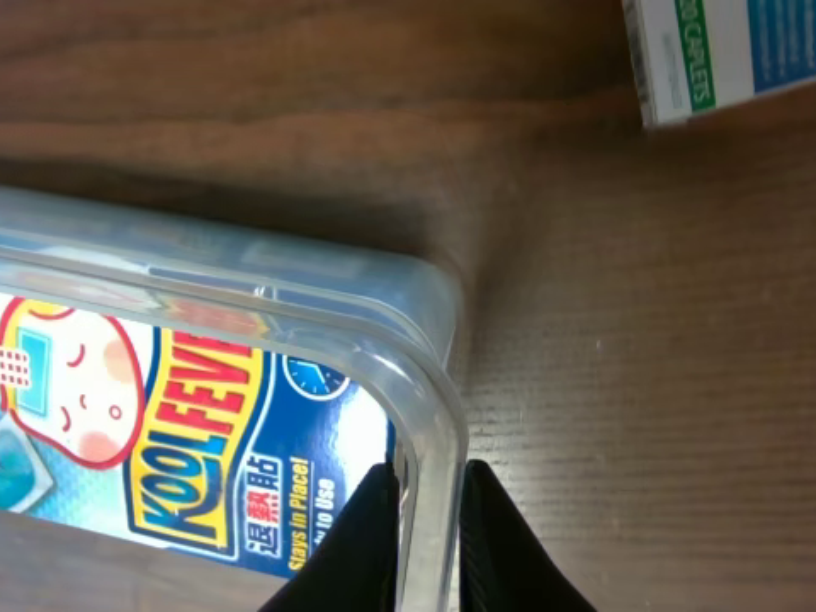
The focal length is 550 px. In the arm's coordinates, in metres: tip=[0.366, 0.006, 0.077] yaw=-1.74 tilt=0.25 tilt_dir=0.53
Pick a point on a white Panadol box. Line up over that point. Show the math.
White Panadol box: at (723, 51)
Where the gripper would land: (473, 347)
Offset right in the image: about 0.056 m
Offset up in the image: about 0.083 m
Image right, in the arm's axes = (cos(yaw), sin(yaw)) = (cos(-1.74), sin(-1.74)) = (-0.168, -0.986)
Image up, in the arm's axes = (-sin(yaw), cos(yaw)) = (0.986, -0.168)
Move = offset right * image right + offset up * image up = 0.056 * (-0.168, -0.986) + 0.083 * (0.986, -0.168) = (0.072, -0.069) m
Goal = tip + move = (0.366, 0.006) + (0.072, -0.069) = (0.438, -0.063) m
Length of the move = sqrt(0.072^2 + (-0.069)^2) = 0.100 m
Lined up to begin with (within 0.02 m)? 0.100 >= 0.02, so no
